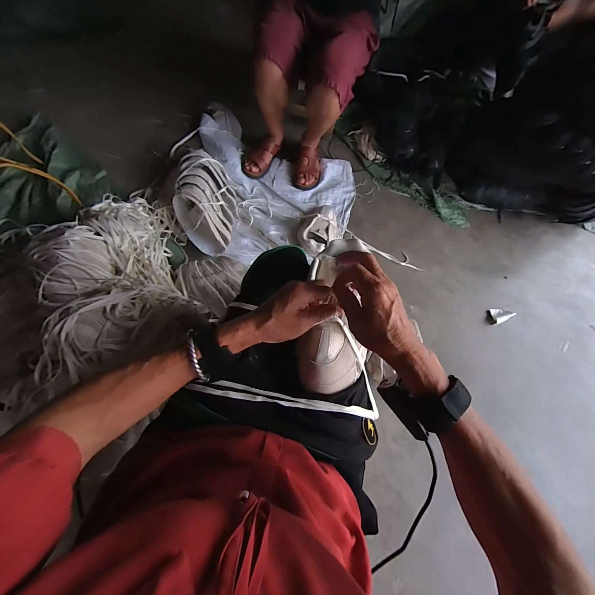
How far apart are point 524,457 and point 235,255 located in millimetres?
1428

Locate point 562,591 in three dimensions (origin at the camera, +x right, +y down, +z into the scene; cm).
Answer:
(19.8, 22.0, 19.9)

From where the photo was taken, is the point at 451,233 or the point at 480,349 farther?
the point at 451,233

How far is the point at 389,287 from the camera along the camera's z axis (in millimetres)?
287

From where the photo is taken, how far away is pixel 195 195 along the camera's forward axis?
3.380ft

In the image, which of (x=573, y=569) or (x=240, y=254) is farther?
(x=240, y=254)

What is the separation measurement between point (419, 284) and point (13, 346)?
147.2 centimetres

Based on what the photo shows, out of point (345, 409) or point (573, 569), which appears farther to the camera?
point (345, 409)

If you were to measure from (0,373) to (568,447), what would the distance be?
2.032 meters

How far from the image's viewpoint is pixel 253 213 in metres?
1.227

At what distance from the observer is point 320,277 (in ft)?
1.478

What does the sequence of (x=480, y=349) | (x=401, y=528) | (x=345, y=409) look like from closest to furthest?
(x=345, y=409)
(x=401, y=528)
(x=480, y=349)

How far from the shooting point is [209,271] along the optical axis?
890 millimetres

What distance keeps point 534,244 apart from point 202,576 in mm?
1831

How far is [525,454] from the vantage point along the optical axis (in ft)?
3.552

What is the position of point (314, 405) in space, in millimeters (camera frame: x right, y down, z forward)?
(26, 166, 410)

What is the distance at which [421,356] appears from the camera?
27.4cm

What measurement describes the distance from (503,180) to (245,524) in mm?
1707

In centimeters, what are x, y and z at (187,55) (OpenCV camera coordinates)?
(-81.5, -178.9, 197.5)

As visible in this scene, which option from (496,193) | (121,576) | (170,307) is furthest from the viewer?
(496,193)

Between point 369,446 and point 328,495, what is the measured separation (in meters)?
0.107

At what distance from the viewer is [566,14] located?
128.3 cm

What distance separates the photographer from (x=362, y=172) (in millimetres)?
1369
